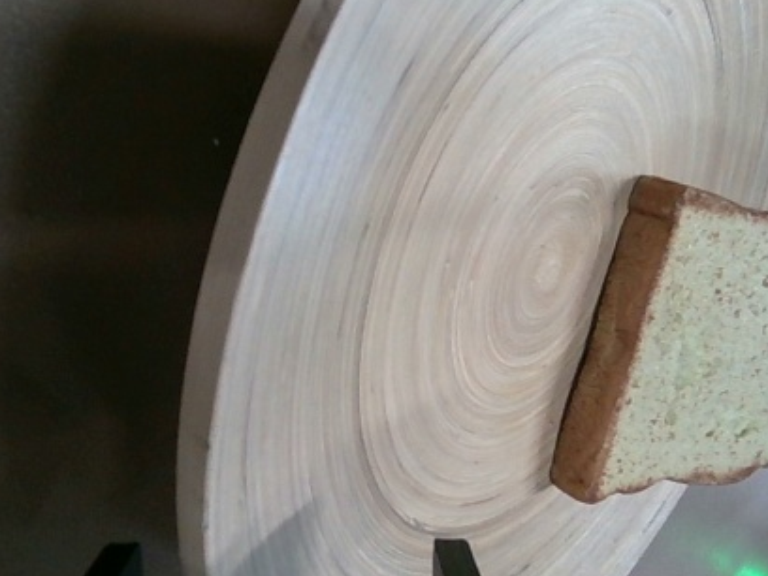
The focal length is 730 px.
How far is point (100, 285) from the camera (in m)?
0.139
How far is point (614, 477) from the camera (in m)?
0.263
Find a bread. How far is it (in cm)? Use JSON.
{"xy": [729, 304], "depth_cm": 26.4}
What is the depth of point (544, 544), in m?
0.273
